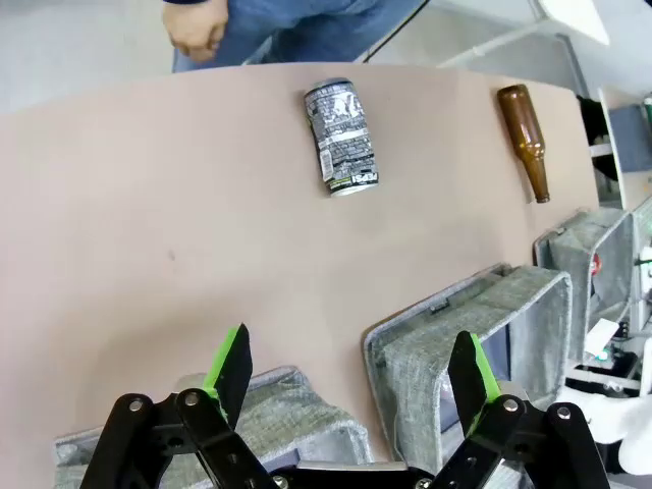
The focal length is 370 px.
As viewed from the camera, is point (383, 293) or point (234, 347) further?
point (383, 293)

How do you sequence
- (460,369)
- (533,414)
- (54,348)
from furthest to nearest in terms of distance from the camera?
(54,348), (460,369), (533,414)

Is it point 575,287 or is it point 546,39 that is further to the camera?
point 546,39

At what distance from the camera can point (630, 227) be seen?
58.1 centimetres

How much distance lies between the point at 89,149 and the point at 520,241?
0.587 m

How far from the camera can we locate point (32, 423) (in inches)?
9.41

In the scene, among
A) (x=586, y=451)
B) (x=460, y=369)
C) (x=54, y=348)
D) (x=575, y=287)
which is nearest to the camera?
(x=586, y=451)

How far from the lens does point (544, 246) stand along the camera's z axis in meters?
0.546

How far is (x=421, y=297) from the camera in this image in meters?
0.439

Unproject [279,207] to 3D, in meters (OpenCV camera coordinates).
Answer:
(-0.045, -0.042, 0.357)

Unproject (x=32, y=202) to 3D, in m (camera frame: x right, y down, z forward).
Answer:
(-0.258, -0.042, 0.250)

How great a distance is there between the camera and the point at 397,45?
1521mm

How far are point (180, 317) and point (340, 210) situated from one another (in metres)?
0.194

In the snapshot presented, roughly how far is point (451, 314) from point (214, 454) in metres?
0.366

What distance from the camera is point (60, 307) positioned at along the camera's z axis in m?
0.262

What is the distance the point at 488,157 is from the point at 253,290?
1.277 ft

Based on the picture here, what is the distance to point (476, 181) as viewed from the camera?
19.20 inches

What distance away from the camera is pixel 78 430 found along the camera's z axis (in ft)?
0.859

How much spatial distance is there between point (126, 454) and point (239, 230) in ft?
0.907

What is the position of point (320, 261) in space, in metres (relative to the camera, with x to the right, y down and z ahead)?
(-0.006, 0.012, 0.377)

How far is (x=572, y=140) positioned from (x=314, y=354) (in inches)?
27.42

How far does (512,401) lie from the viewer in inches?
3.61

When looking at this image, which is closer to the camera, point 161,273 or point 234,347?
point 234,347
